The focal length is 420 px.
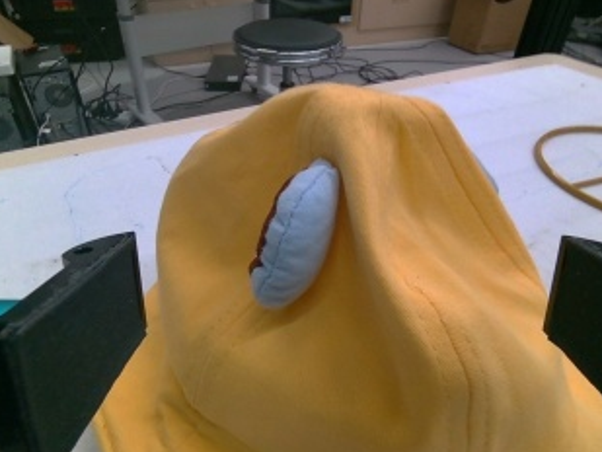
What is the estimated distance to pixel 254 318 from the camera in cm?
13.4

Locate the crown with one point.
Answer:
(376, 287)

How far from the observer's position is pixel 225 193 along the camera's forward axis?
0.147 m

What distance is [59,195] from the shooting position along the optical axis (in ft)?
0.975

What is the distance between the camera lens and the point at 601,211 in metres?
0.297

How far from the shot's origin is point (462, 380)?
4.15 inches

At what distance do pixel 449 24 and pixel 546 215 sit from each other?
313.5cm

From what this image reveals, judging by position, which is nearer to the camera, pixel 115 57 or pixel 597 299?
pixel 597 299

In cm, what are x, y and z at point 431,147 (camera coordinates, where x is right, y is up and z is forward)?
(4.0, 2.4, 12.8)

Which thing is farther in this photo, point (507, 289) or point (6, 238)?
point (6, 238)

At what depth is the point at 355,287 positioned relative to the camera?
0.382 feet

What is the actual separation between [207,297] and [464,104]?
0.393 meters

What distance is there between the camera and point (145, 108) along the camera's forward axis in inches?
67.07

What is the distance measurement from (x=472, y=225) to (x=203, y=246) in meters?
0.093

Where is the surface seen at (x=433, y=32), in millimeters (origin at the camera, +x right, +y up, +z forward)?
(925, 1354, 2942)

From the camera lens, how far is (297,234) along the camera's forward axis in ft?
0.345

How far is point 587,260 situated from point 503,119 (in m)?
0.379

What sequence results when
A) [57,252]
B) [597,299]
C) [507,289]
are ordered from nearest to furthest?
[597,299]
[507,289]
[57,252]
